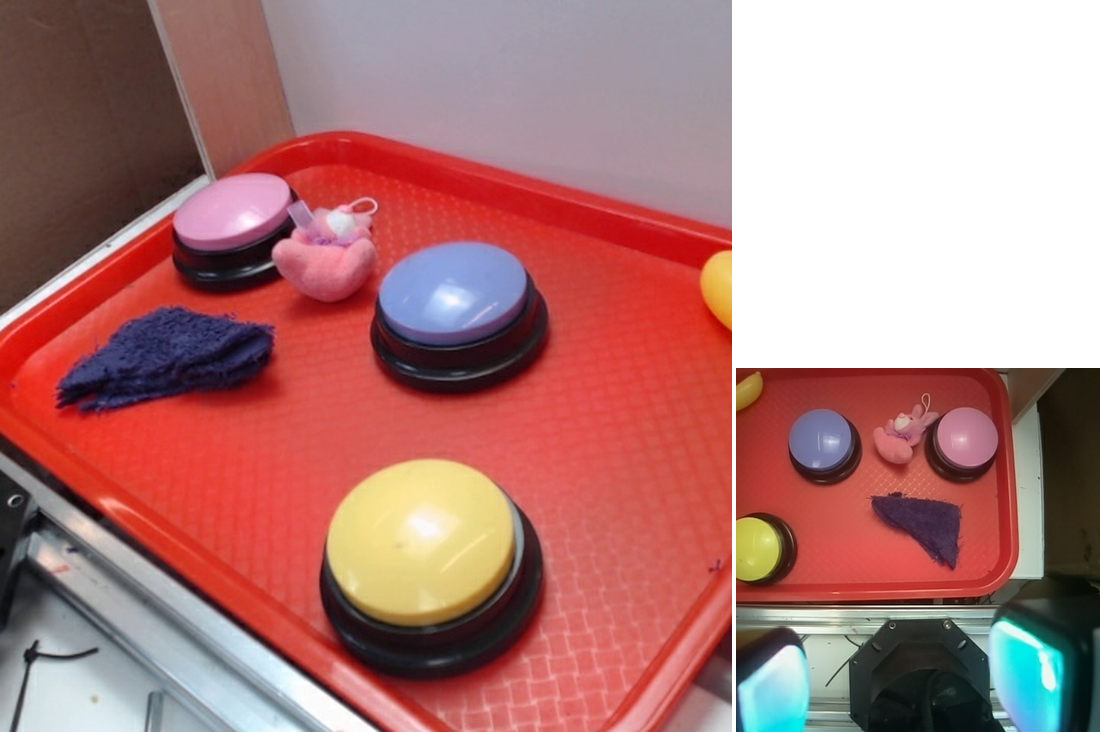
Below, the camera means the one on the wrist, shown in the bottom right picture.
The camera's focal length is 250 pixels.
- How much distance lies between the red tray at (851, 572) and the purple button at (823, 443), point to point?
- 0.15 m
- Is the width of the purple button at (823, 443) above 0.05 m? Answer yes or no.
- yes
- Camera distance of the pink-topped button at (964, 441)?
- 0.28 m
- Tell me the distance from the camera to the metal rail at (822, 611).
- 0.29 m
